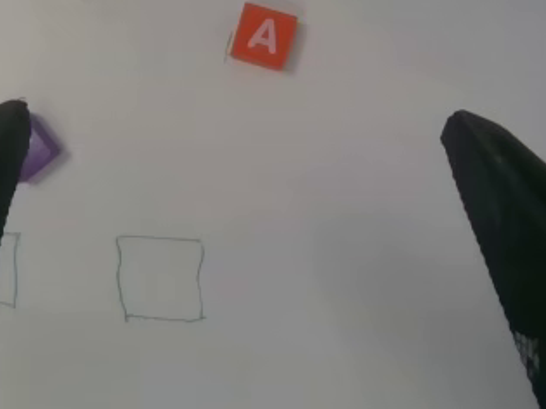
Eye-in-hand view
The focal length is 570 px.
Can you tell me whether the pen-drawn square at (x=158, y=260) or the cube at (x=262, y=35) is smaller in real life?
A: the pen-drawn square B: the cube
B: the cube
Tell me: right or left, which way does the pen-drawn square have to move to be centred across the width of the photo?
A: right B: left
A: right
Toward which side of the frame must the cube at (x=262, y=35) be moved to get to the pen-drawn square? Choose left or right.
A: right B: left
B: left
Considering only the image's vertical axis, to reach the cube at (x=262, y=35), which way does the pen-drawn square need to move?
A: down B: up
B: up
